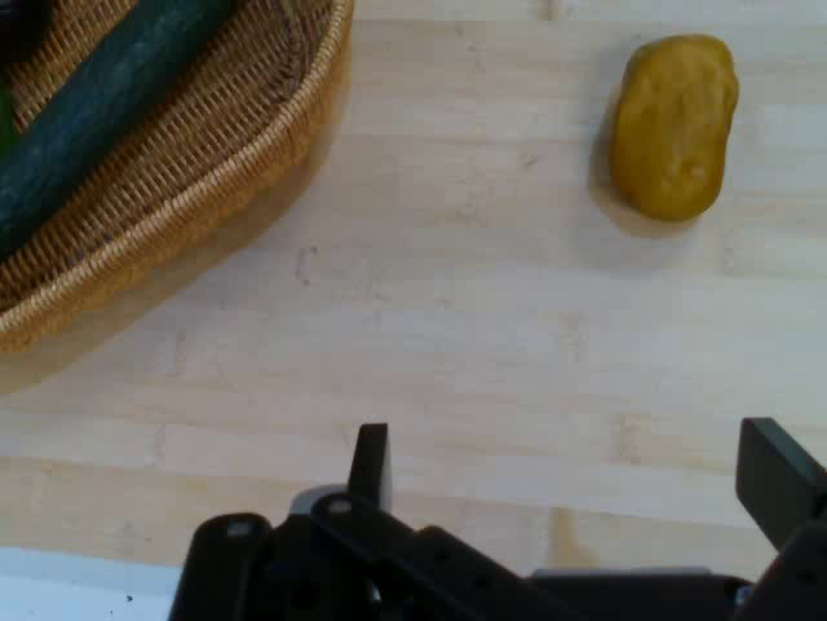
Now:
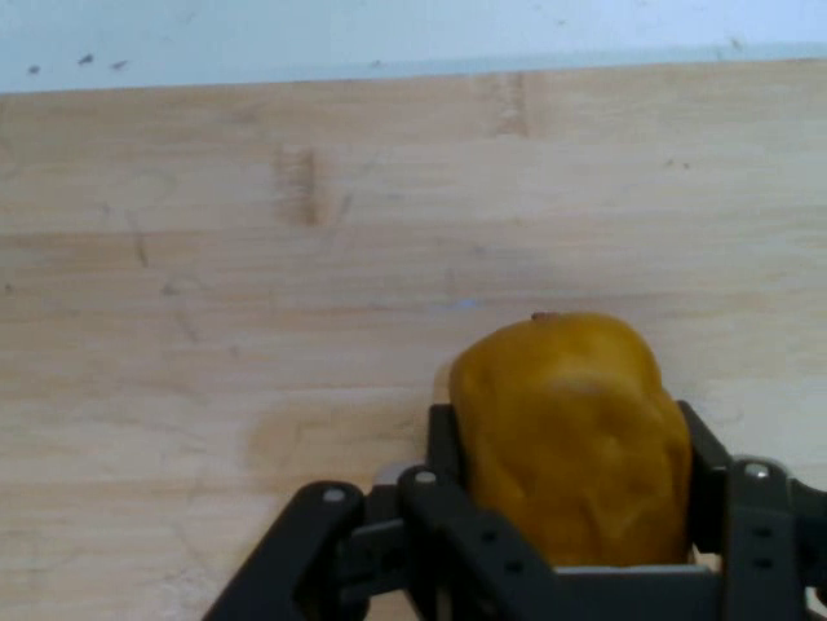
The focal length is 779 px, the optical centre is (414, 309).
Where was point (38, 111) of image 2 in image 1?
out of view
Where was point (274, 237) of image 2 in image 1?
[528, 26]
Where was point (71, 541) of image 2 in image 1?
[413, 162]
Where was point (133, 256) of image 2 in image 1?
[454, 32]
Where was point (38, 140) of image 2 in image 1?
out of view
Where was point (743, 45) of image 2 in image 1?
out of view
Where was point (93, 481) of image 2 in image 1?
[426, 136]
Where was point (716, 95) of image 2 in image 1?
out of view
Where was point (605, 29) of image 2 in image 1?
out of view
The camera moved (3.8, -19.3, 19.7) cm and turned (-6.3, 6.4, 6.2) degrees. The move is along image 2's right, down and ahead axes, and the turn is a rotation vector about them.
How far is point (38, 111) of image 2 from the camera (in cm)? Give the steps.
Same point in image 1: out of view, so can't triangulate
Depth: about 24.5 cm
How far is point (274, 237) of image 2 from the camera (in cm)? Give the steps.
Same point in image 1: (528, 26)
Lens distortion: small
Corrected for the turn = (528, 26) rotated by (6.3, -6.4, -6.2) degrees = (407, -79)
Shift in y = -79 - 237 = -316 px
Pixels from centre = -79 - 309 = -388 px
Depth = (focal length * move down - pixels from centre * move ahead) / shift = (779 * (-19.3) - (-388) * 19.7) / (-316) = (-15034.7 - (-7643.6)) / (-316) = -7391.1 / (-316) = 23.4 cm
